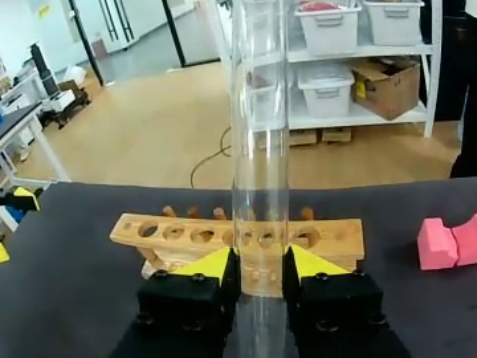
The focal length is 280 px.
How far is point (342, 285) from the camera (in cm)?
7.6
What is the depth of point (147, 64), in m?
3.59
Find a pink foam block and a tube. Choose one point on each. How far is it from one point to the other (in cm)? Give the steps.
Pink foam block: at (476, 236), depth ≈ 22.0 cm
Tube: at (261, 119), depth ≈ 10.9 cm
Difference in the image plane ≈ 23.9 cm
Depth difference = 22.0 - 10.9 = 11.1 cm
Total distance = sqrt(difference in the image plane^2 + depth difference^2) = sqrt(23.9^2 + 11.1^2) = 26.4 cm
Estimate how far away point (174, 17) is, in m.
3.10
